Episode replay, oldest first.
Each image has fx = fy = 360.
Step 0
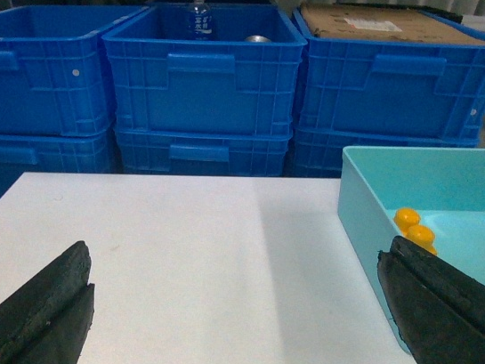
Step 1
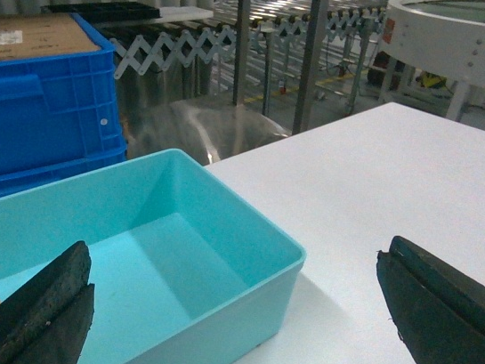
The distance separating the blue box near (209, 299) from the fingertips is 30 centimetres.
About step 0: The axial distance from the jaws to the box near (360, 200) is 26 centimetres.
